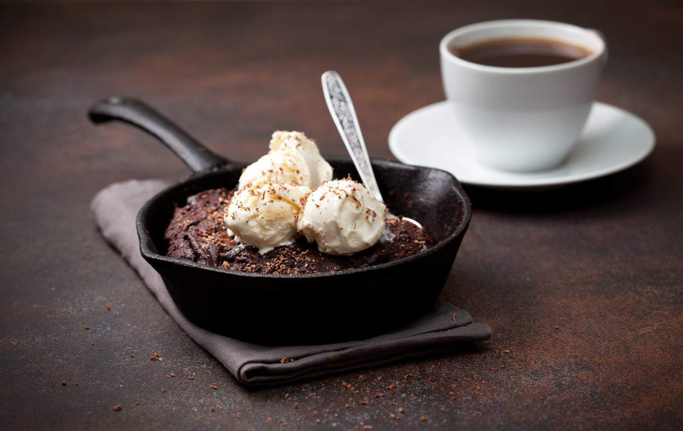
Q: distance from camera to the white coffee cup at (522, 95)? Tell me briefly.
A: Its depth is about 24.9 in.
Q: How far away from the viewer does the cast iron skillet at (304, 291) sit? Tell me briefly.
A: It's roughly 18.9 in from the lens.
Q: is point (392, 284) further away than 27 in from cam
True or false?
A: False.
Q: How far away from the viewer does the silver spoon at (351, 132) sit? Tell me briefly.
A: The silver spoon at (351, 132) sits about 22.7 in away.
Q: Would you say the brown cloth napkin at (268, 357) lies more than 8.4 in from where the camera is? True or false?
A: True.
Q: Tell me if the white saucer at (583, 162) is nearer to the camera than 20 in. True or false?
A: False.
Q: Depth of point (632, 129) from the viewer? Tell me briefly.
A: It's roughly 27.4 in from the lens.
